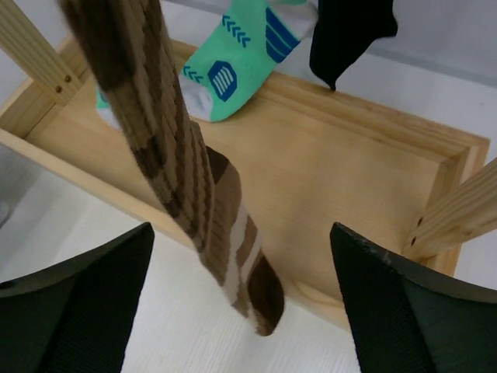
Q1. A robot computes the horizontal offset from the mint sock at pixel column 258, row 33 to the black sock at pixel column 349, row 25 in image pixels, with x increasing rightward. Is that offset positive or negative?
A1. Positive

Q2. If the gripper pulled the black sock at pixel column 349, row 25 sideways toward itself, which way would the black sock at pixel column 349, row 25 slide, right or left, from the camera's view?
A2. Left

